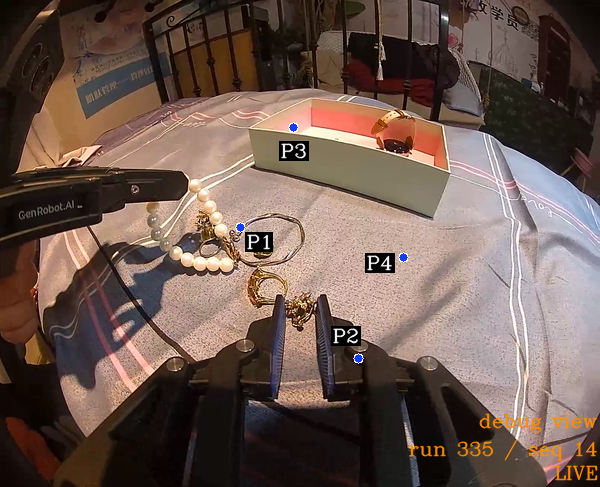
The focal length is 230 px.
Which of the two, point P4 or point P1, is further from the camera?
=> point P1
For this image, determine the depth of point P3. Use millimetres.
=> 292
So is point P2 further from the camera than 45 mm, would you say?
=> Yes.
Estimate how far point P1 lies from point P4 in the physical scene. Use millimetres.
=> 126
